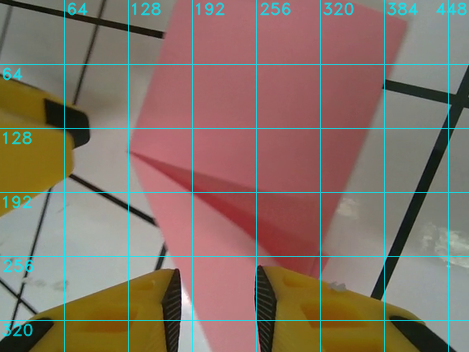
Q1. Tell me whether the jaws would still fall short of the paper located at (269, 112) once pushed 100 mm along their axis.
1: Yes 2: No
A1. 2: No

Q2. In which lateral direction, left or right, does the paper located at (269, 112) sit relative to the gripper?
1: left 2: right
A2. 2: right

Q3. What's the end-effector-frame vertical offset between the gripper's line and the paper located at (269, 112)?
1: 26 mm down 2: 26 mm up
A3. 2: 26 mm up

